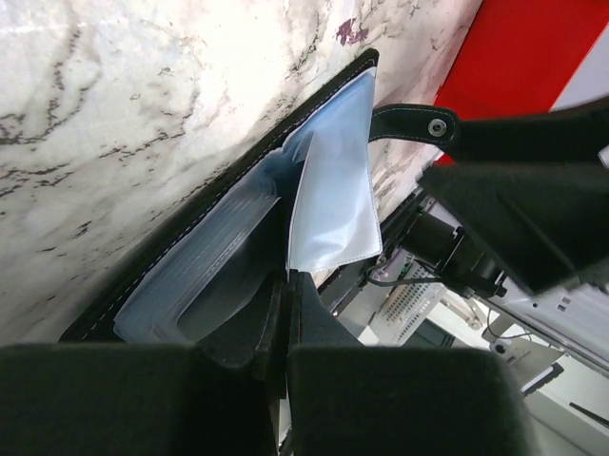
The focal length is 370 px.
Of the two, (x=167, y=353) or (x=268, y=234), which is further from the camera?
(x=268, y=234)

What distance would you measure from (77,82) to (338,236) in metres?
0.13

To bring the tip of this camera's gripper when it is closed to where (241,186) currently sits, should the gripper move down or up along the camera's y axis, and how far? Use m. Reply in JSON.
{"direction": "up", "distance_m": 0.034}

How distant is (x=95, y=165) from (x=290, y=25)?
0.224 feet

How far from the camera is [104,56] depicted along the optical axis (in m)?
0.07

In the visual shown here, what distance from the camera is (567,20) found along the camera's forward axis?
24.3cm

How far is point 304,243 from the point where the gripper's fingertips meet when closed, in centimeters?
2.1

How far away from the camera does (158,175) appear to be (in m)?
0.10

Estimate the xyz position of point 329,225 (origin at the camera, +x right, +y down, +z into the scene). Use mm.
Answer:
(10, -3, 175)

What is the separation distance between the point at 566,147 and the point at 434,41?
0.325 feet

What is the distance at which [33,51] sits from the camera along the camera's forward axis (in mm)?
60

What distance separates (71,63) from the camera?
0.216ft

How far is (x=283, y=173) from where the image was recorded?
14.1 cm

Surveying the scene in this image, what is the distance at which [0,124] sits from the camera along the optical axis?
0.06 meters

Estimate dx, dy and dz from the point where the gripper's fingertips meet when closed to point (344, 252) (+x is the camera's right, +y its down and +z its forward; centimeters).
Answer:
(2.5, -0.9, 3.8)

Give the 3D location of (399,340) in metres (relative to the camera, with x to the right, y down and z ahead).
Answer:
(0.271, 0.320, 1.101)

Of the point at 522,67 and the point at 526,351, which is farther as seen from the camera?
the point at 526,351

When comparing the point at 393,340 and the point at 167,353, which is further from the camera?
the point at 393,340

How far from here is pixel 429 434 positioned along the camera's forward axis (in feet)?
0.10

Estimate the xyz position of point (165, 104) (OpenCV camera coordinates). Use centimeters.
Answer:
(-3.3, -3.0, 8.7)

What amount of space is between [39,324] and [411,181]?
390 millimetres

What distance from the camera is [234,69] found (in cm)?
10.0

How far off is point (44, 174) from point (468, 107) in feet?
0.99

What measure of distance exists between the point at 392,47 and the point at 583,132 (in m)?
0.12

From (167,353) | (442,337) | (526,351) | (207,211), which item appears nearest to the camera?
(167,353)

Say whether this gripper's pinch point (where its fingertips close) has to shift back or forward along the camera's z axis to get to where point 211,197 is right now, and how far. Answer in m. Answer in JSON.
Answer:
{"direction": "back", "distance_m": 0.030}

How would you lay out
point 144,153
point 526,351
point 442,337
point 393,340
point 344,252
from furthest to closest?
point 442,337, point 393,340, point 526,351, point 344,252, point 144,153
